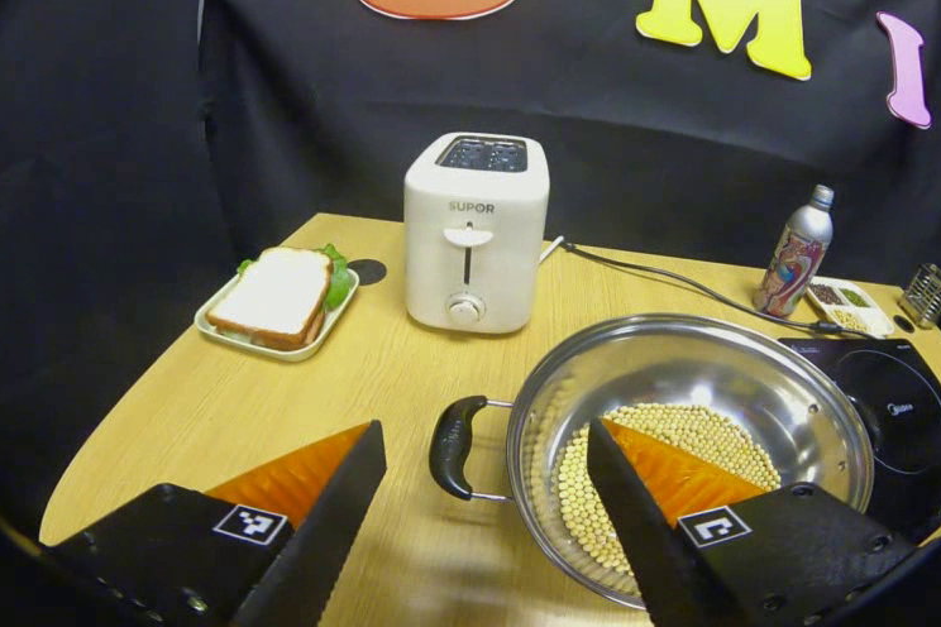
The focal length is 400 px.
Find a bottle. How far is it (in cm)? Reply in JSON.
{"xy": [807, 235], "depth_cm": 35.9}
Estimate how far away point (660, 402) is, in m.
0.29
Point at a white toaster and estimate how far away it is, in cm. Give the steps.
Position in the image: (476, 178)
Edge pixels: (405, 227), (542, 237)
Size in the image = sqrt((542 - 405)^2 + (237 - 227)^2) = 137 px
Real size ≈ 10.7 cm
Depth = focal length * real size / size in the image = 400 * 10.7 / 137 = 31.2 cm
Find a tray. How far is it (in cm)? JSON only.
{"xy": [211, 330], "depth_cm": 29.8}
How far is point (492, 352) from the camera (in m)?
0.34
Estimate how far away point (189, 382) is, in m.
0.25
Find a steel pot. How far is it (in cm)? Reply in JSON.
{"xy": [660, 355], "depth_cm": 29.7}
